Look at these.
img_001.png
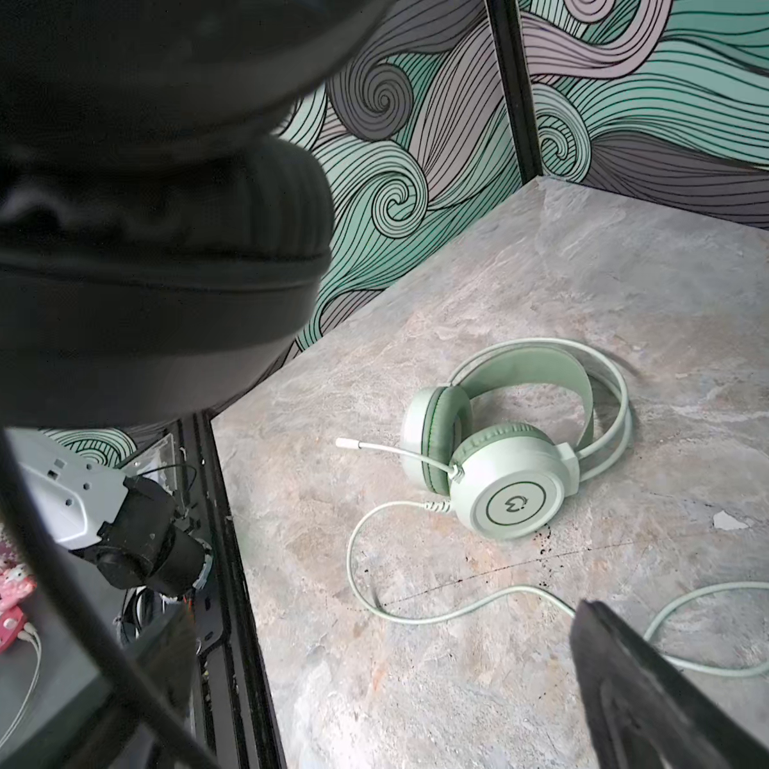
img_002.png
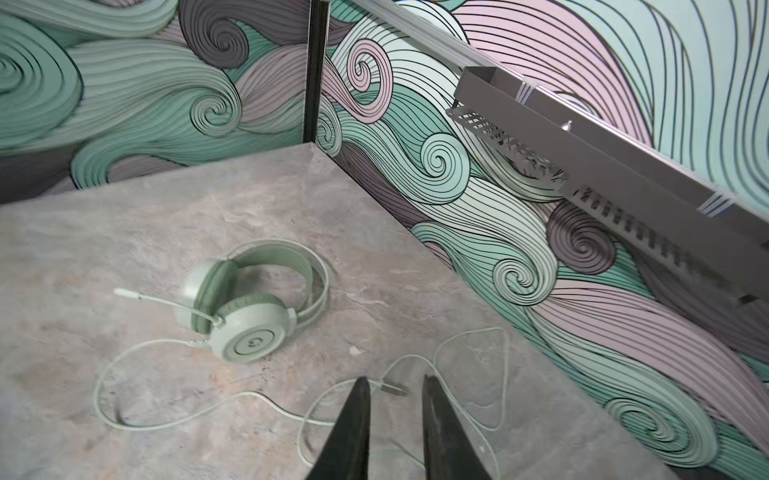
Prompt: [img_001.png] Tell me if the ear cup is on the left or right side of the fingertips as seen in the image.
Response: Right.

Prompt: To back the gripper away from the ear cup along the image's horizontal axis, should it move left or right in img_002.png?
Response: Right.

